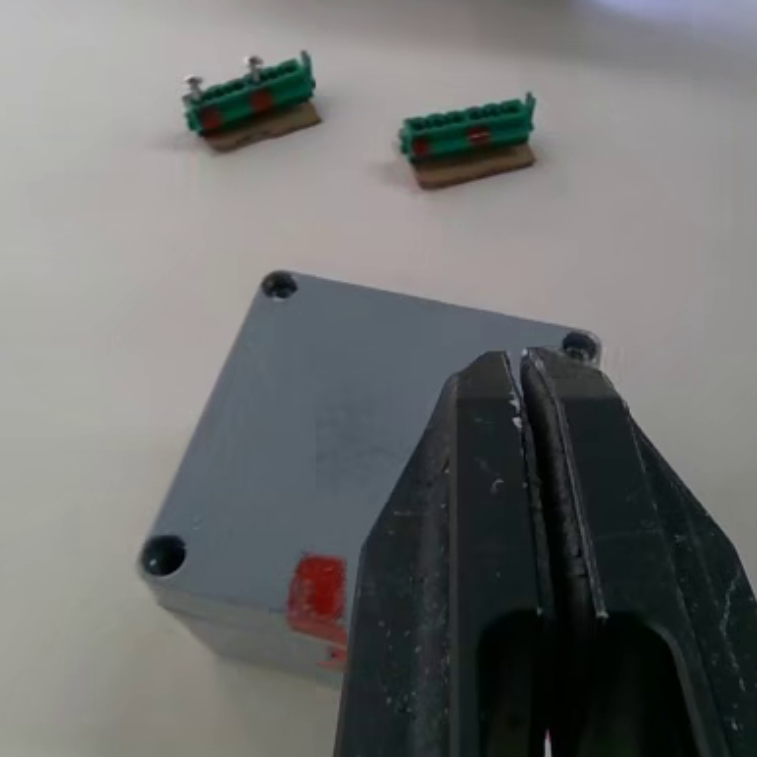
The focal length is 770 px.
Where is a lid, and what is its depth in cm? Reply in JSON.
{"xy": [383, 434], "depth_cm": 13.5}
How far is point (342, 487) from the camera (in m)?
0.129
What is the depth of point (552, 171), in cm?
25.0
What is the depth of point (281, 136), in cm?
25.4
